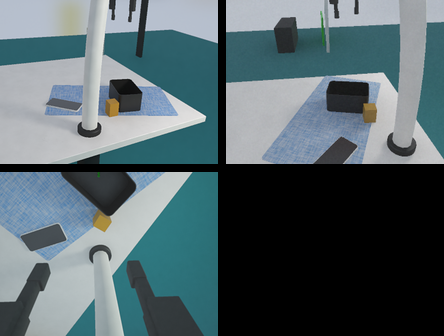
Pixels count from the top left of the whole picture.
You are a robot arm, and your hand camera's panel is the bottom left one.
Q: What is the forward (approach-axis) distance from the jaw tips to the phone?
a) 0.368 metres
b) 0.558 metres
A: a) 0.368 metres
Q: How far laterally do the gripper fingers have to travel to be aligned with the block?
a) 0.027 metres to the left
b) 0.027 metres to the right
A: b) 0.027 metres to the right
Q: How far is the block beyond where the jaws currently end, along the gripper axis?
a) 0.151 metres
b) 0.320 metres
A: b) 0.320 metres
